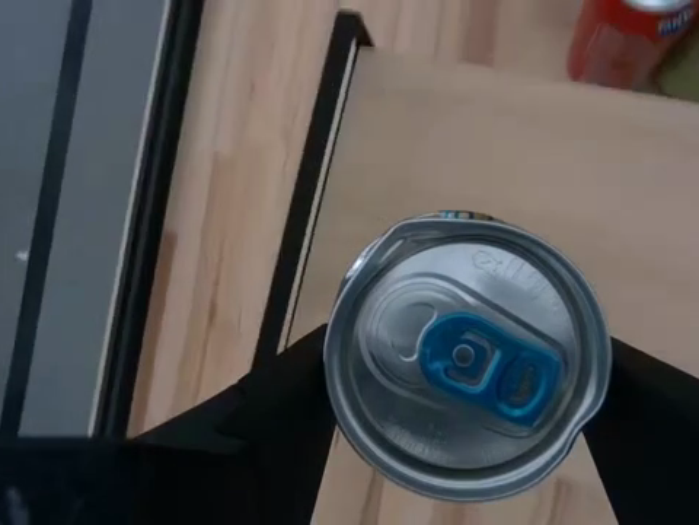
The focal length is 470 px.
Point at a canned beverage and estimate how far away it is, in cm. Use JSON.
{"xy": [466, 350], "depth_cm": 8.3}
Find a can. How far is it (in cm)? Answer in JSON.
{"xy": [629, 29], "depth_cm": 26.5}
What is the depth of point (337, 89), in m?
0.223
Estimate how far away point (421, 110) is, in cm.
24.5
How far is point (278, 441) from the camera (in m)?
0.067
